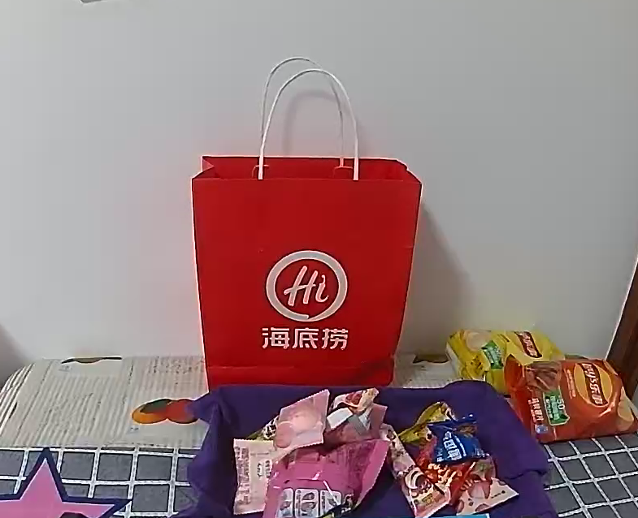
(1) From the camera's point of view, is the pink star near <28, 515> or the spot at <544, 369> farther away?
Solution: the spot at <544, 369>
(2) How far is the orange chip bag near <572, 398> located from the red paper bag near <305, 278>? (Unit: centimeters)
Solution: 35.4 centimetres
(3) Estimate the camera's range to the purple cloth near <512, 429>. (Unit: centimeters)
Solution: 49.5 centimetres
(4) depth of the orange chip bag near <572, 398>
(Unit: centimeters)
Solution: 53.7 centimetres
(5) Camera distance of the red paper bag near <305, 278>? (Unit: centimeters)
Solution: 51.6 centimetres
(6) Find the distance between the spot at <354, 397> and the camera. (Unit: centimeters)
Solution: 45.4 centimetres
